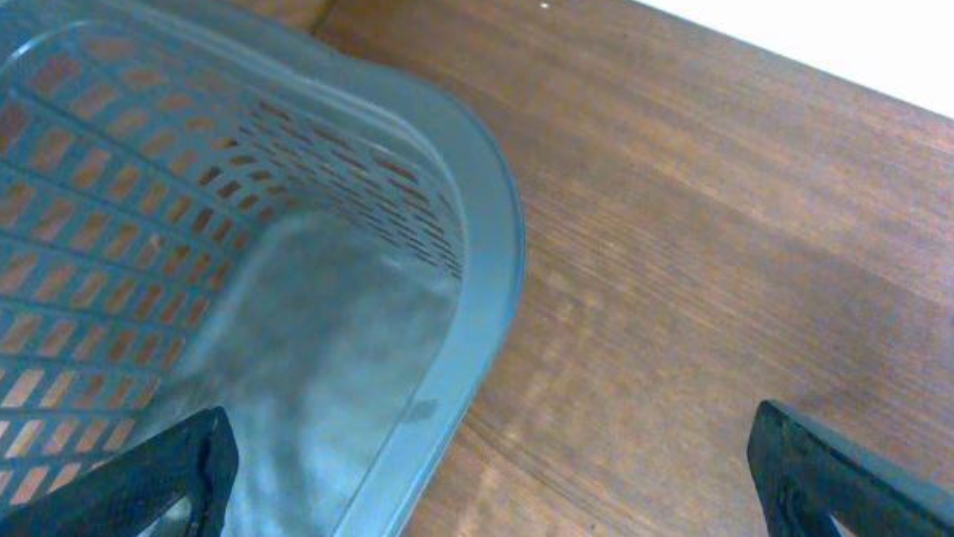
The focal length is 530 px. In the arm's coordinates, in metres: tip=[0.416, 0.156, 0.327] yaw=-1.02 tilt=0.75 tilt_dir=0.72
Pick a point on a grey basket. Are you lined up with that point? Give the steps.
Grey basket: pixel (495, 263)
Spot straight below the gripper: (561, 409)
Gap right in the picture ~ -0.008 m
Gap up in the picture ~ 0.046 m
Picture right, in the arm's axes = (cos(yaw), sin(yaw)) = (cos(-1.02), sin(-1.02)) = (0.523, -0.852)
Picture up, in the arm's axes = (-sin(yaw), cos(yaw)) = (0.852, 0.523)
Move = gap right * picture right + gap up * picture up = -0.008 * (0.523, -0.852) + 0.046 * (0.852, 0.523) = (0.035, 0.031) m
New position = tip + move = (0.416, 0.156) + (0.035, 0.031) = (0.451, 0.187) m
Length of the move = sqrt(0.035**2 + 0.031**2) = 0.047 m
Lined up (within 0.02 m)? 0.047 >= 0.02, so no
